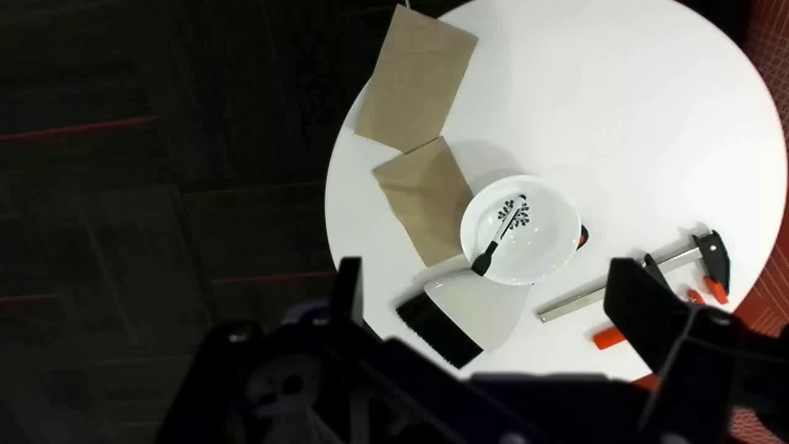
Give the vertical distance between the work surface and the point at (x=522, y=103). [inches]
0.0
